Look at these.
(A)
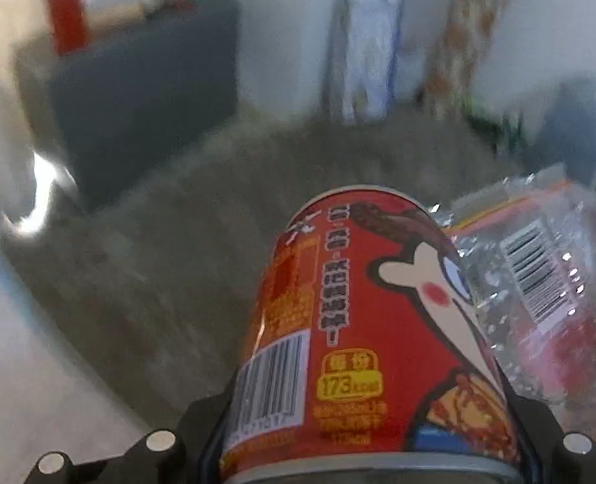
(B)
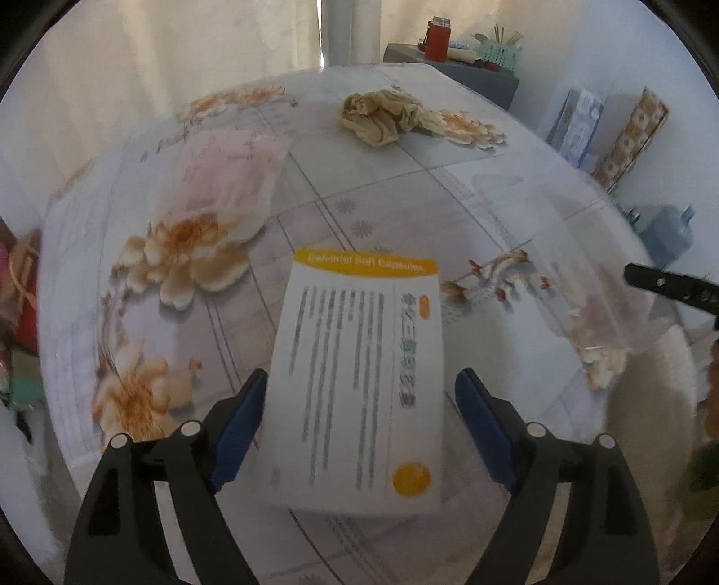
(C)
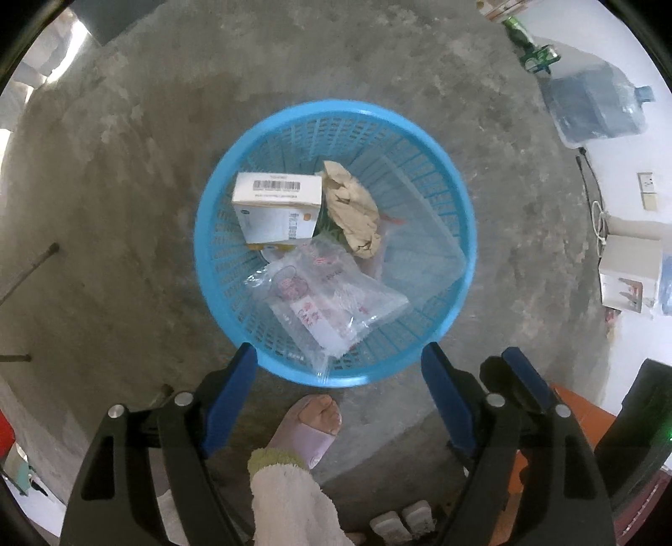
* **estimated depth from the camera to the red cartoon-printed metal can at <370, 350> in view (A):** 7 centimeters
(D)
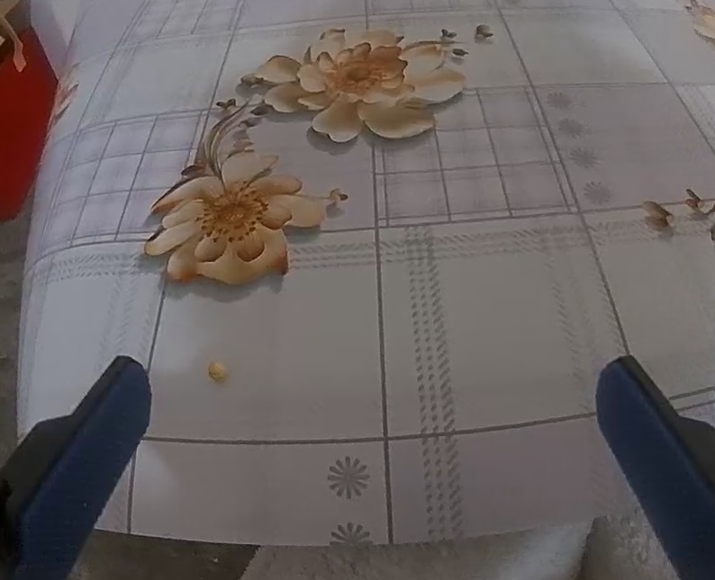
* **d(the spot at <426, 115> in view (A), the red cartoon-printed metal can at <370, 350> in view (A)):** 139 centimeters
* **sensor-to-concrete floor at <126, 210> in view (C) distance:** 32 centimeters
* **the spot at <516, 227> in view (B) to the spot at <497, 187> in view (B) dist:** 5 centimeters
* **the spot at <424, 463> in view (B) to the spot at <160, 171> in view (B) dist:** 33 centimeters
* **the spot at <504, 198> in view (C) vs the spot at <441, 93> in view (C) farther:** the spot at <504, 198> in view (C)
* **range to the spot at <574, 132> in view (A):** 98 centimeters
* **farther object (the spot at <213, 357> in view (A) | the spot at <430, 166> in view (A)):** the spot at <430, 166> in view (A)
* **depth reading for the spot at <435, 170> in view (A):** 109 centimeters
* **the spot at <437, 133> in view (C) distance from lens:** 43 centimeters
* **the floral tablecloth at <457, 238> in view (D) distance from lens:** 24 centimeters
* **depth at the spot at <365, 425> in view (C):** 50 centimeters
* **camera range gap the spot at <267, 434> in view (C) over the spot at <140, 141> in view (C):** 12 centimeters
